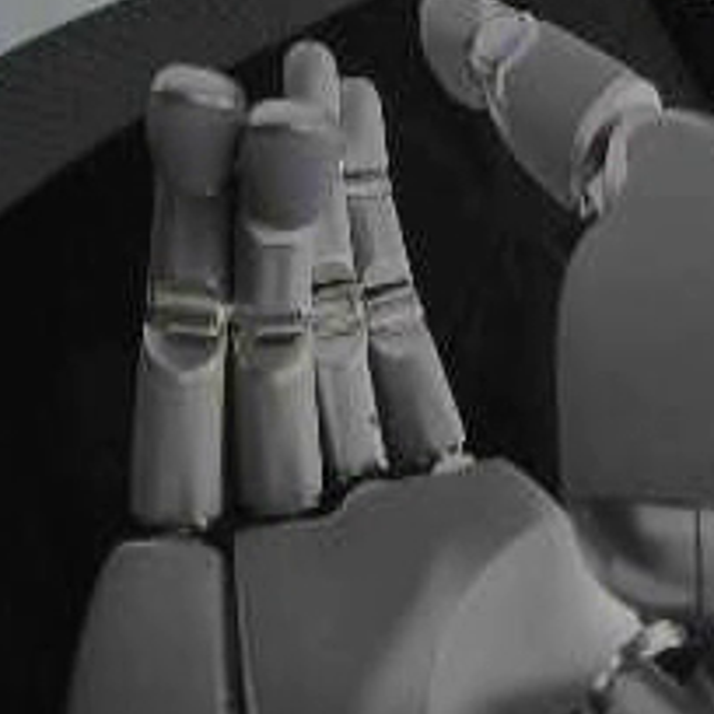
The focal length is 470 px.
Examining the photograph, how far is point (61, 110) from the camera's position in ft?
0.779

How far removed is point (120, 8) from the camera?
20.6cm

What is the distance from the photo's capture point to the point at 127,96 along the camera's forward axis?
281 millimetres

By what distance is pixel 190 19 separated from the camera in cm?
25.9

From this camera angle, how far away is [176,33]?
0.861 ft

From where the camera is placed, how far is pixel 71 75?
0.724ft

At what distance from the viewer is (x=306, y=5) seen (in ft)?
1.190
